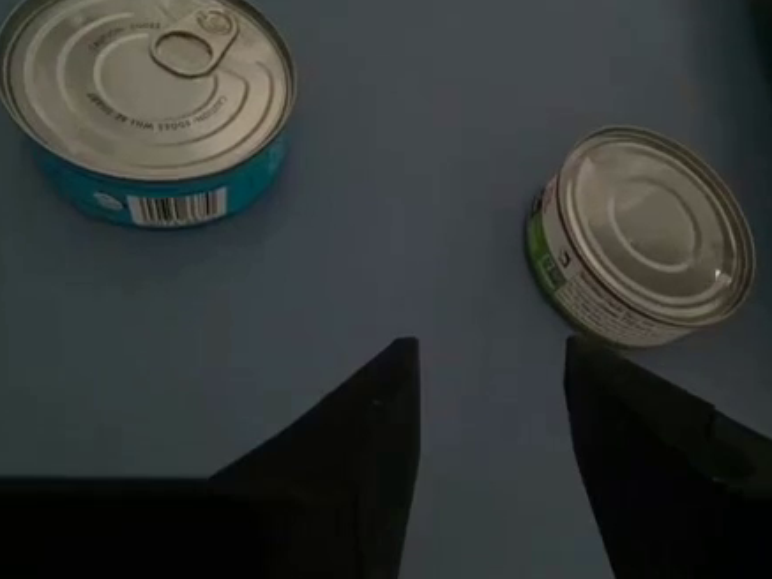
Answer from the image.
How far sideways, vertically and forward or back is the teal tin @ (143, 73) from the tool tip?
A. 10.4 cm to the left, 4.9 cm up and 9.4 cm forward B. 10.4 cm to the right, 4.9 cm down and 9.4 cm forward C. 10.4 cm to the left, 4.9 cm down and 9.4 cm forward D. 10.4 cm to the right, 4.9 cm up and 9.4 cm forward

A. 10.4 cm to the left, 4.9 cm up and 9.4 cm forward

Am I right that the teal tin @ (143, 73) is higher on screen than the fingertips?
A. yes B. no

A. yes

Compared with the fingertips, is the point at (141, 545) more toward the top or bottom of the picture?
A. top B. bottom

B. bottom

